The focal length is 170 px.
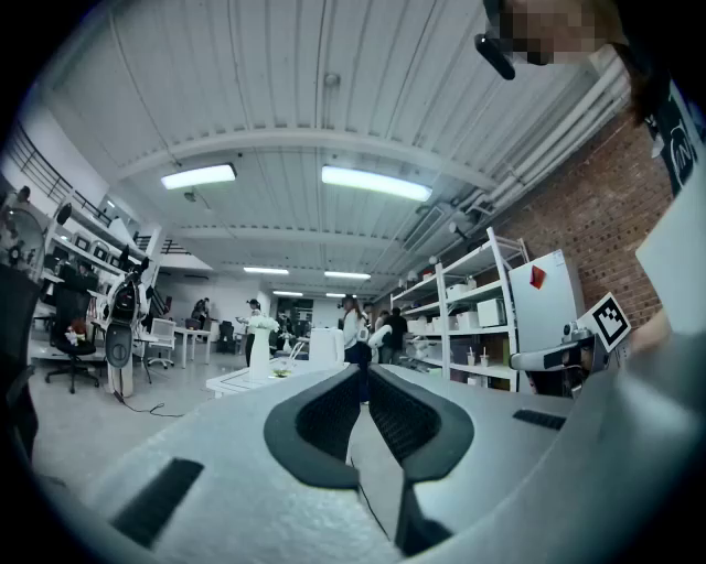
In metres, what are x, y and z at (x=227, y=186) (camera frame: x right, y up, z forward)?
(-1.920, 1.412, 1.886)

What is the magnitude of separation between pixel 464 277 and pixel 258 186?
11.171 ft

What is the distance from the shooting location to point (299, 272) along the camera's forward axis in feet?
15.298

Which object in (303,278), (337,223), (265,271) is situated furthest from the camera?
(303,278)

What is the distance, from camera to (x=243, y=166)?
1.631 m

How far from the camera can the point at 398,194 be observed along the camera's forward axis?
5.634ft

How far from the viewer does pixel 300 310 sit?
4758 mm

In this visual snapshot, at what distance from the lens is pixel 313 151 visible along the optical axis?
5.165 feet

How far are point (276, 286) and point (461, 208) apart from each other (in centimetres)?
492.5

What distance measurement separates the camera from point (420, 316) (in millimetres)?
3004

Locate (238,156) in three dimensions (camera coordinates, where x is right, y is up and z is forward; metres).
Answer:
(-1.447, 1.525, 1.479)

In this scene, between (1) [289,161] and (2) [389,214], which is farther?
(2) [389,214]

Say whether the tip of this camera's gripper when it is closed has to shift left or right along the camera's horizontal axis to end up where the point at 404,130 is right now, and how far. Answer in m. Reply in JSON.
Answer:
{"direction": "right", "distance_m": 0.458}

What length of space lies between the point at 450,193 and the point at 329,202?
5.964 ft

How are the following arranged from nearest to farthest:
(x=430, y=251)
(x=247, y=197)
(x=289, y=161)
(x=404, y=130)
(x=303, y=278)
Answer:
(x=404, y=130) → (x=289, y=161) → (x=247, y=197) → (x=430, y=251) → (x=303, y=278)

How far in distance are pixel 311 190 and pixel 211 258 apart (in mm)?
4192

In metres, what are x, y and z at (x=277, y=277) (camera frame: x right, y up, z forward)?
(-2.368, 0.152, 4.607)

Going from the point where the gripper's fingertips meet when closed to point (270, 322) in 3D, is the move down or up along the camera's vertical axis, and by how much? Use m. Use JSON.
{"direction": "down", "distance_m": 0.138}

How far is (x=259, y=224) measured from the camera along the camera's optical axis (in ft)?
9.287

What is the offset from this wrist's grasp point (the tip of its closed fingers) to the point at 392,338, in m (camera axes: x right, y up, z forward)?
(0.607, -0.975, 2.793)

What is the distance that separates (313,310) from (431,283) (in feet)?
11.357

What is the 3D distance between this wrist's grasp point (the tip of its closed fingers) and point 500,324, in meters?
1.888

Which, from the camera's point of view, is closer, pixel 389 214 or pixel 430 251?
pixel 389 214

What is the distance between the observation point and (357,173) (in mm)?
1484

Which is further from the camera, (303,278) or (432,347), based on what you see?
(303,278)

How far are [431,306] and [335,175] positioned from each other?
7.410ft

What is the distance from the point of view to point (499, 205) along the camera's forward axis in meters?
1.634
